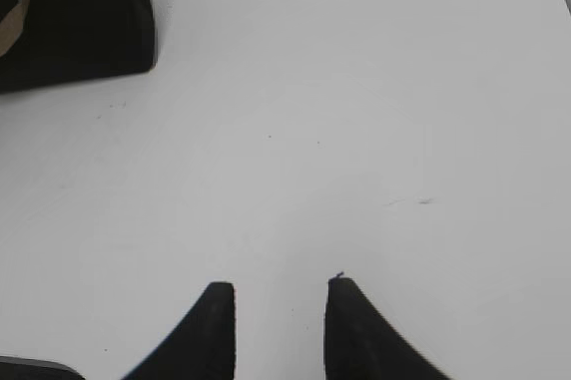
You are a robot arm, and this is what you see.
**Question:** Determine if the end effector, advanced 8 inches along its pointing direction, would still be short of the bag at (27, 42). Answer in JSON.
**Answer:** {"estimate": true}

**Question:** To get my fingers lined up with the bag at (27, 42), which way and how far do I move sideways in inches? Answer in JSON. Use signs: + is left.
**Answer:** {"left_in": 8.3}

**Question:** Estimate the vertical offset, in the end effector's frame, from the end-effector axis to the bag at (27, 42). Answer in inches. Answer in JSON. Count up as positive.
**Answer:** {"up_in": 1.4}

